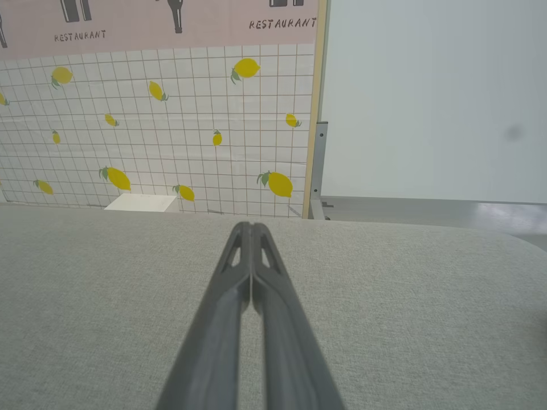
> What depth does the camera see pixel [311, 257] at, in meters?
0.352 m
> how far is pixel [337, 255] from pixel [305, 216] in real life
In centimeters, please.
57.4 cm
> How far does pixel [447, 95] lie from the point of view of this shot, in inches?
35.4 in
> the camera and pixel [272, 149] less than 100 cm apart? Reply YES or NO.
YES
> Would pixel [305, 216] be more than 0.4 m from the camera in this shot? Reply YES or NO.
YES
